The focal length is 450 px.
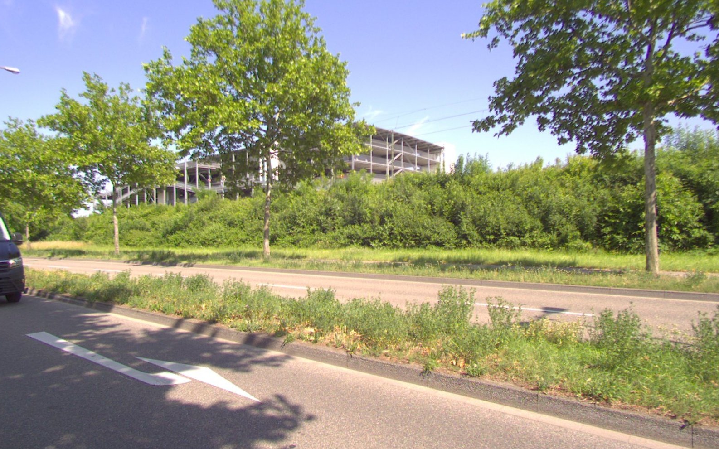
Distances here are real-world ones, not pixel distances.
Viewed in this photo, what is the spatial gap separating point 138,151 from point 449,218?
68.6ft

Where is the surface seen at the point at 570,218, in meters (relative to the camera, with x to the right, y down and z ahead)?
(11.02, -0.32, 24.42)

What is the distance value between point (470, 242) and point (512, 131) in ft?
42.0

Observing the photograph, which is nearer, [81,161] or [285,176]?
[285,176]

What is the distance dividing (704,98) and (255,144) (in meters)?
16.0

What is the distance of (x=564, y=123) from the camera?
50.5ft

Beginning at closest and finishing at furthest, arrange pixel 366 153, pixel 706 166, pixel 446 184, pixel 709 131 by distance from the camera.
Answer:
pixel 366 153
pixel 706 166
pixel 709 131
pixel 446 184

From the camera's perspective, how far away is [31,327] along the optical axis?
748 centimetres

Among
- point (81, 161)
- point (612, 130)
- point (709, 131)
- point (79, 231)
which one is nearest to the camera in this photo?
point (612, 130)

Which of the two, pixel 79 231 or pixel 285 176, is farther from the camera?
pixel 79 231

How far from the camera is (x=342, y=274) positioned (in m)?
15.5

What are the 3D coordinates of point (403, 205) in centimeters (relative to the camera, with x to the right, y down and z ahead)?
(302, -132, 3195)

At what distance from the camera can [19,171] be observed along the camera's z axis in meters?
37.1

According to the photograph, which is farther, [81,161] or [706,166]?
[81,161]

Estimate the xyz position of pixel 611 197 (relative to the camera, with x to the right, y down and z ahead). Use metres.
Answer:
(12.52, -1.30, 23.42)

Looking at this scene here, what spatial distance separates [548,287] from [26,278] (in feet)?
50.5

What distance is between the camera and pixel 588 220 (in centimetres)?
2299

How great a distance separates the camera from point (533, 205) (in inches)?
1014

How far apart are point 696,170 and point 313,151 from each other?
59.4 ft

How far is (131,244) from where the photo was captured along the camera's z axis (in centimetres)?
5259

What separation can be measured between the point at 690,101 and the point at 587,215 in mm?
10142

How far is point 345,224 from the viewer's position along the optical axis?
33.4 meters

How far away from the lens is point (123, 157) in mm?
28952
